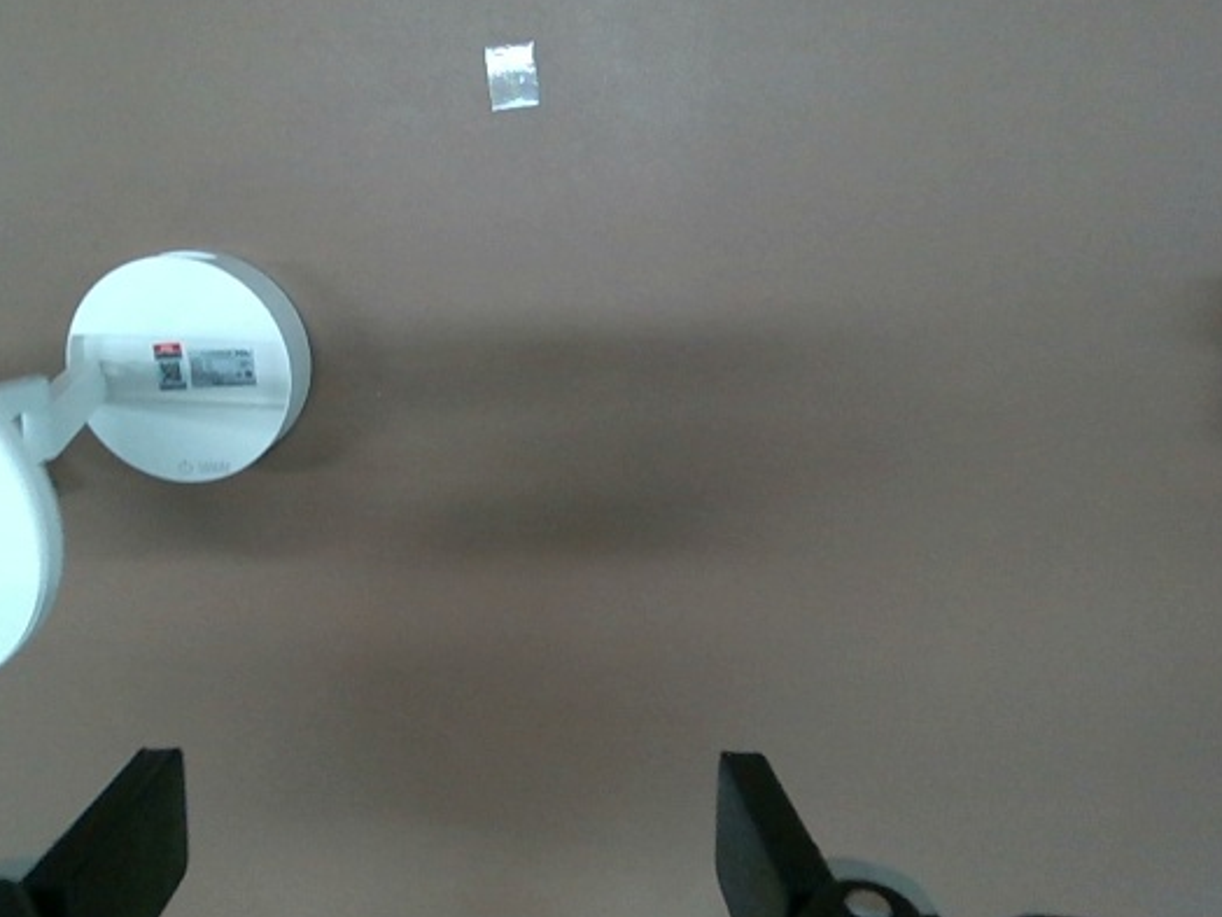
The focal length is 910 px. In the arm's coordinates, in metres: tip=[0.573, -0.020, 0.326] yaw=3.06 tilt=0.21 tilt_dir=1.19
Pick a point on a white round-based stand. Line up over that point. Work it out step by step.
White round-based stand: pixel (192, 374)
Spot straight below the gripper: (530, 365)
Gap right in the picture ≈ -0.174 m
Gap up in the picture ≈ 0.003 m
Picture right, in the arm's axes = (cos(yaw), sin(yaw)) = (cos(3.06), sin(3.06)) = (-0.997, 0.082)
Picture up, in the arm's axes = (-sin(yaw), cos(yaw)) = (-0.082, -0.997)
Move = gap right × picture right + gap up × picture up = -0.174 × (-0.997, 0.082) + 0.003 × (-0.082, -0.997) = (0.173, -0.017) m
Target = tip + move = (0.573, -0.020) + (0.173, -0.017) = (0.746, -0.037) m
Length of the move = √(0.173² + (-0.017)²) = 0.174 m
Already lined up (within 0.02 m)? 0.174 ≥ 0.02, so no
